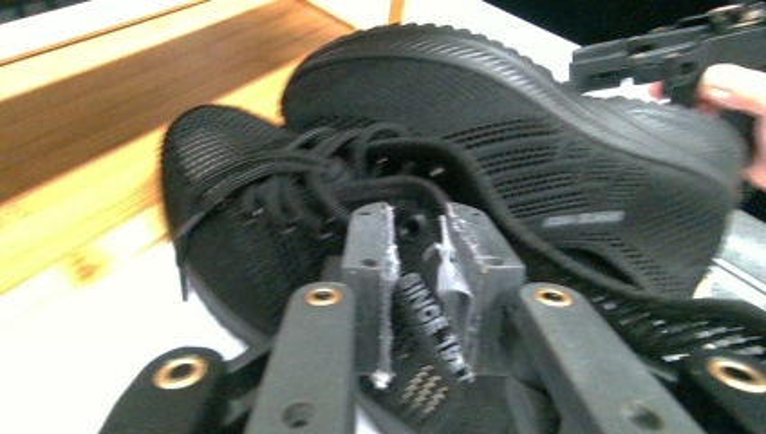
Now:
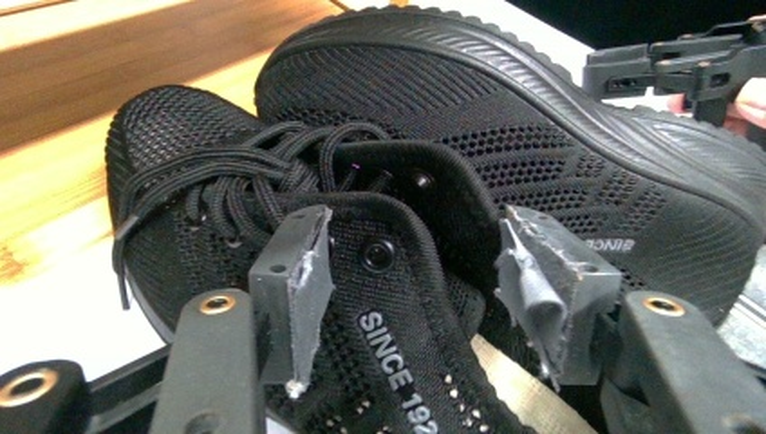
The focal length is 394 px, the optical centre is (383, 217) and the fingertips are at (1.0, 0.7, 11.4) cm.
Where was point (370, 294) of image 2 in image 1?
[407, 258]
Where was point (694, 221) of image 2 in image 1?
[673, 190]
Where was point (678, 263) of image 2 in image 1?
[663, 228]
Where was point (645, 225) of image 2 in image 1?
[632, 196]
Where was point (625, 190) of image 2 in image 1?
[612, 167]
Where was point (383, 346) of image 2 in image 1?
[420, 299]
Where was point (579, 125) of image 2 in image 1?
[567, 114]
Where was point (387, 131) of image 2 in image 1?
[408, 128]
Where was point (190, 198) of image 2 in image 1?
[246, 195]
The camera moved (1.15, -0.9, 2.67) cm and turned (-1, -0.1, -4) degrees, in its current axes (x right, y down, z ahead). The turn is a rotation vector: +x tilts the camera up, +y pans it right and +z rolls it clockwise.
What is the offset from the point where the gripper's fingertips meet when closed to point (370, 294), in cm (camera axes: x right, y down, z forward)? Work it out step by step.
In image 1: (407, 258)
Lens distortion: small
With the camera's turn undone = (407, 258) rotated by (1, 0.1, 4) degrees = (405, 253)
Shift in y = 253 - 294 = -41 px
Pixels from centre = 253 - 217 = 36 px
Depth = (focal length * move down - pixels from centre * move ahead) / shift = (394 * (-0.9) - 36 * 2.67) / (-41) = (-354.6 - 96.12) / (-41) = -450.72 / (-41) = 11.0 cm
Right of the camera = (x - centre x) * depth / focal length = (370 - 383) * 11.0 / 394 = -0.4 cm
Down from the camera = (y - centre y) * depth / focal length = (294 - 217) * 11.0 / 394 = 2.1 cm
From the fingertips = (right, down, depth) - fingertips = (-0.4, 2.1, 11.0) - (1.0, 0.7, 11.4) = (-1.4, 1.4, -0.4) cm
Is that point where the fingertips would close? maybe
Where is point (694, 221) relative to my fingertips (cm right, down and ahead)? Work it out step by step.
In image 1: (673, 190)
Lens distortion: small
With the camera's turn undone = (673, 190) rotated by (1, 0.1, 4) degrees = (676, 203)
Shift in x = 676 - 694 = -18 px
Pixels from centre = 676 - 383 = 293 px
Depth = (focal length * move right - pixels from centre * move ahead) / shift = (394 * 1.15 - 293 * 2.67) / (-18) = (453.1 - 782.31) / (-18) = -329.21 / (-18) = 18.3 cm
Right of the camera: about 14.7 cm
Down from the camera: about 0.2 cm
From the fingertips = (right, down, depth) - fingertips = (14.7, 0.2, 18.3) - (1.0, 0.7, 11.4) = (13.7, -0.5, 6.9) cm
Is that point where the fingertips would close? no
